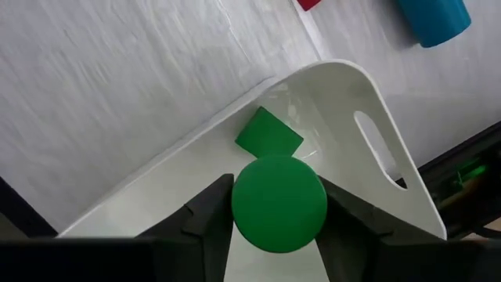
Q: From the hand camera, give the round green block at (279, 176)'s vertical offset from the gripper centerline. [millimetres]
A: up by 17 mm
